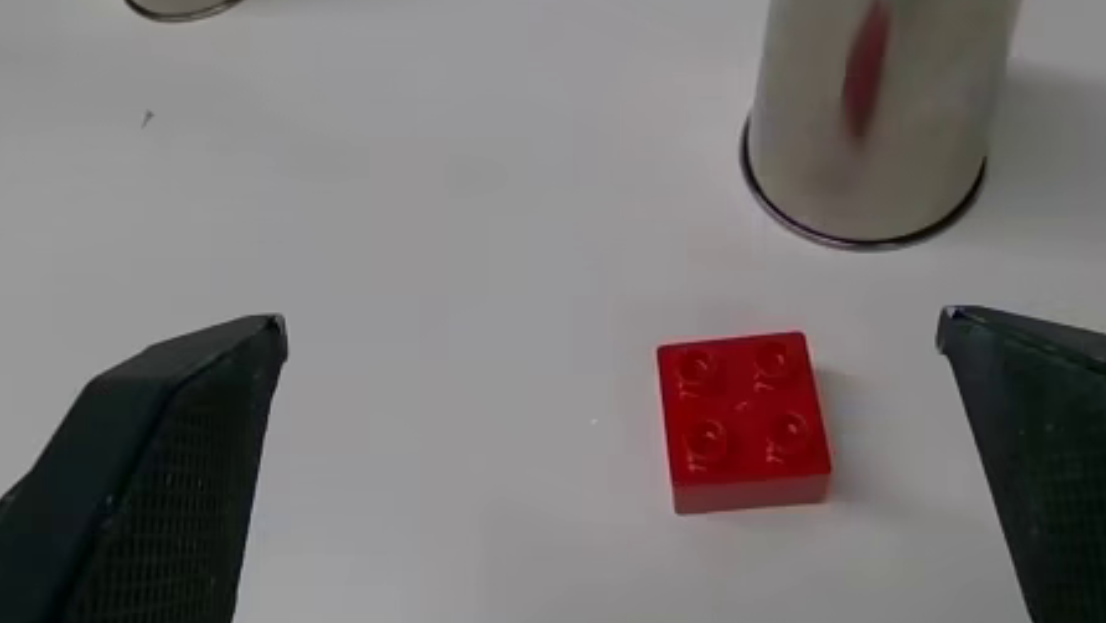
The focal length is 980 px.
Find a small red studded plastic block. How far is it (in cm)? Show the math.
Position in the image: (745, 423)
Edge pixels: (737, 339), (754, 507)
Apparent size = sqrt((754 - 737)^2 + (507 - 339)^2) = 169 px
True size ≈ 3.4 cm
Depth = focal length * true size / apparent size = 980 * 3.4 / 169 = 19.7 cm
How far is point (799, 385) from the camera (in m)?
0.193
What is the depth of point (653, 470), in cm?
20.7
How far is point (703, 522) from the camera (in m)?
0.197
